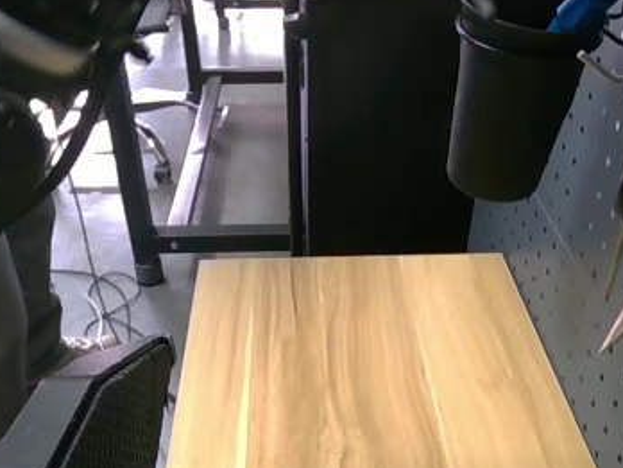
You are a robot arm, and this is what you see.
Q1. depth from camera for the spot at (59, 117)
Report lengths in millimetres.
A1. 304 millimetres

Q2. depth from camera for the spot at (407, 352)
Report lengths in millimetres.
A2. 547 millimetres

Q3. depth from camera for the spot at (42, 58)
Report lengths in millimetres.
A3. 280 millimetres

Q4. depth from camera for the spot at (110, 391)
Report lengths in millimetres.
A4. 81 millimetres

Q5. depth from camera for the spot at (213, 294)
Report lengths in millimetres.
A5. 611 millimetres

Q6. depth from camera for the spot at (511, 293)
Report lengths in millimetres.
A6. 611 millimetres

